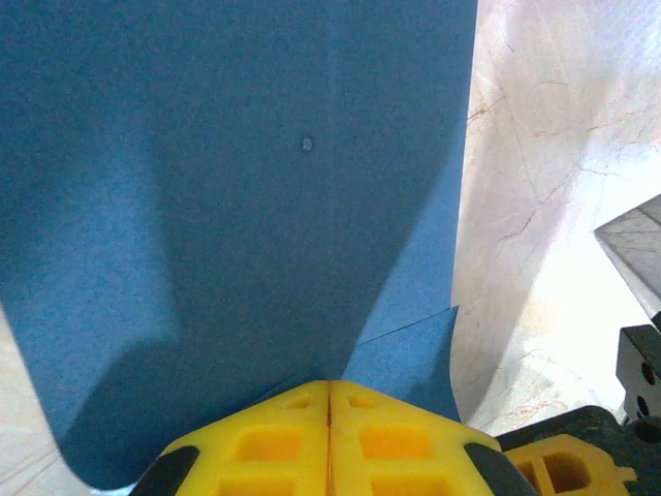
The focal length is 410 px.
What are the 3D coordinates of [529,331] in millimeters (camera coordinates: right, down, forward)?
(87, 35, 171)

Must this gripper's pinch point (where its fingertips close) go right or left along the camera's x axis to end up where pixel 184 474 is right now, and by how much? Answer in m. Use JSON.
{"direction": "left", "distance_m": 0.021}

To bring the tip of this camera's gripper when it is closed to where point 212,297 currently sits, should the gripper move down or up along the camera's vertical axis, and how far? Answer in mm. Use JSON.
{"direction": "up", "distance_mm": 27}

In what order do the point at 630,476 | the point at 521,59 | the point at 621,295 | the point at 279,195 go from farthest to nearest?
the point at 621,295 > the point at 521,59 > the point at 630,476 > the point at 279,195

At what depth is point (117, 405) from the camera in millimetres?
64

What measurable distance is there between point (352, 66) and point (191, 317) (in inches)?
2.30

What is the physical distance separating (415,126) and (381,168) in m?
0.016

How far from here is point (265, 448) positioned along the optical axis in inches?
2.86

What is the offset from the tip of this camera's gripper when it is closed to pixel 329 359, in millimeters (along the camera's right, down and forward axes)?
(0, -10, 1)

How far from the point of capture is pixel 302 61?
74mm

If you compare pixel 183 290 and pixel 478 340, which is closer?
pixel 183 290

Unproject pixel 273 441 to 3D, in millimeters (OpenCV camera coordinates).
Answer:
(-9, 34, 72)

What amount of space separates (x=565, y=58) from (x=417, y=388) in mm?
130

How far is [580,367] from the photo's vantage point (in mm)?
234

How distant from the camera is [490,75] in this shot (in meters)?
0.117

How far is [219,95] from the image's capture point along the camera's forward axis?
0.065 m

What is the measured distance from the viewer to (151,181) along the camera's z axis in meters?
0.061

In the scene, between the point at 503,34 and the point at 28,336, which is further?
the point at 503,34

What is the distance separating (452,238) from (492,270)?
1.19 inches

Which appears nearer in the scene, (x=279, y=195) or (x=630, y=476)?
(x=279, y=195)

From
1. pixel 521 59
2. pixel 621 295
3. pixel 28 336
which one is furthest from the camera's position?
pixel 621 295

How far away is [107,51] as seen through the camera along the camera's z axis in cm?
5.4

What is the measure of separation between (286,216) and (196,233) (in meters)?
0.018

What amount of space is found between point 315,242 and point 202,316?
2.7 centimetres

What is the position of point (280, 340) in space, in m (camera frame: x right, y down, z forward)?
(-0.009, 0.019, 0.083)

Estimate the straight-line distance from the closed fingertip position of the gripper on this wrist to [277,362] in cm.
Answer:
1.8

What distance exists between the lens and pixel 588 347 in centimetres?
23.6
